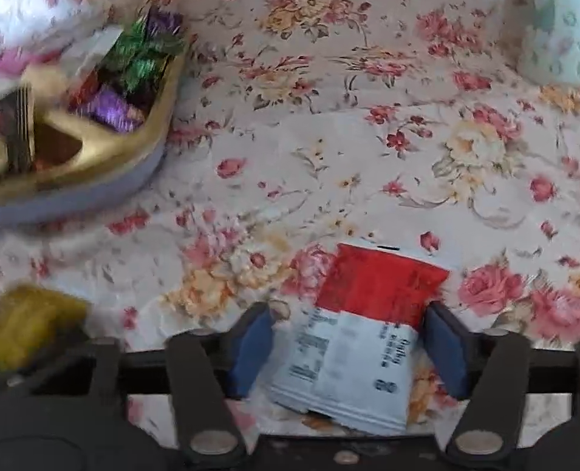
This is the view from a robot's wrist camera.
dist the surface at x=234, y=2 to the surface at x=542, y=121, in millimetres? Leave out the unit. 253
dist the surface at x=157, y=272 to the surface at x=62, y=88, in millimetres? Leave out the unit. 131
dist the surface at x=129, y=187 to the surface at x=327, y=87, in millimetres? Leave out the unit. 136
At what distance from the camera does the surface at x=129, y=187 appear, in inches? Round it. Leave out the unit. 9
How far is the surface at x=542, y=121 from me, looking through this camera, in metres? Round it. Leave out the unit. 0.22
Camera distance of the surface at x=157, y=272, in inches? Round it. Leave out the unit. 8
